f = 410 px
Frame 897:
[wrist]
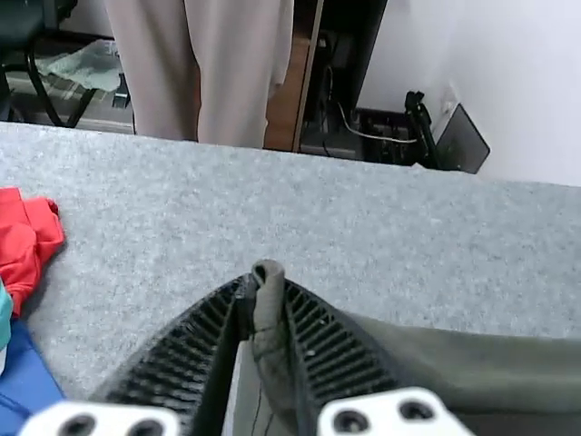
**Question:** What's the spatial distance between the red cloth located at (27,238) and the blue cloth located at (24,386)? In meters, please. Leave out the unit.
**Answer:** 0.141

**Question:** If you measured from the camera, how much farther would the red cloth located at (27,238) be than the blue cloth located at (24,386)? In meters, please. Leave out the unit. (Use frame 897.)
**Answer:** 0.056

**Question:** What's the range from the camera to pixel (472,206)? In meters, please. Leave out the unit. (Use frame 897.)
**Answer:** 0.539

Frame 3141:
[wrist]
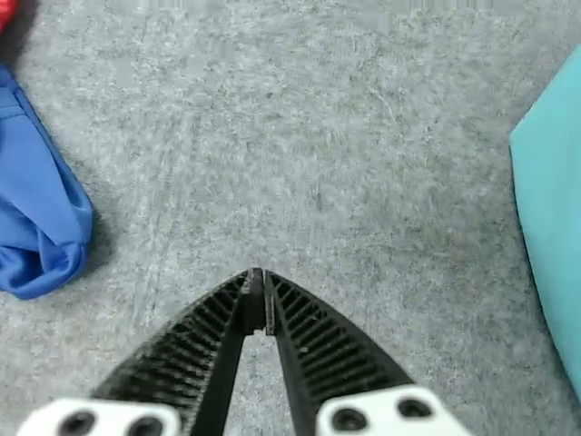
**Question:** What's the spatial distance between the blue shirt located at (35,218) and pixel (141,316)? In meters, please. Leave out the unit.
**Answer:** 0.077

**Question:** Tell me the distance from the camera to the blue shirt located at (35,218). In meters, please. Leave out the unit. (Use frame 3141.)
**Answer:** 0.217

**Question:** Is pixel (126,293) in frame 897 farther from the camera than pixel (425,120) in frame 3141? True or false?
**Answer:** true

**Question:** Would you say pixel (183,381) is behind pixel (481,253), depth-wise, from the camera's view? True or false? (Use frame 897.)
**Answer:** false

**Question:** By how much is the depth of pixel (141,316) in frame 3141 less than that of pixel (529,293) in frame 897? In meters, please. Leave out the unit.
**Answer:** 0.215

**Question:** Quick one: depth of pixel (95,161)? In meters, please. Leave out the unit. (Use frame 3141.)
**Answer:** 0.247

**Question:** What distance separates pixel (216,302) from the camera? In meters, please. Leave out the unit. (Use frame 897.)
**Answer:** 0.116

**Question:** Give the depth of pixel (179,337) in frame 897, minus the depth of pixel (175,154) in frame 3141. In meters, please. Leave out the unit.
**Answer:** -0.146

